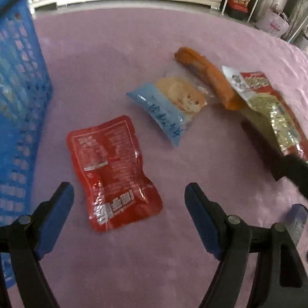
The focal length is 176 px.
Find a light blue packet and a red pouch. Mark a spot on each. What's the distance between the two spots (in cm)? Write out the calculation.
Light blue packet: pixel (167, 108), depth: about 14.4 cm
Red pouch: pixel (113, 169), depth: about 13.6 cm
Difference across the image: about 6.7 cm
Depth difference = 14.4 - 13.6 = 0.8 cm
Distance = sqrt(difference across the image^2 + depth difference^2) = sqrt(6.7^2 + 0.8^2) = 6.7 cm
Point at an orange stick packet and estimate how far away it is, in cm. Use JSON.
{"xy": [207, 78], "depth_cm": 16.7}
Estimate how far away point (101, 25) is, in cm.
23.3
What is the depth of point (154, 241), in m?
0.117
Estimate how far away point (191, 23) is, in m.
0.239
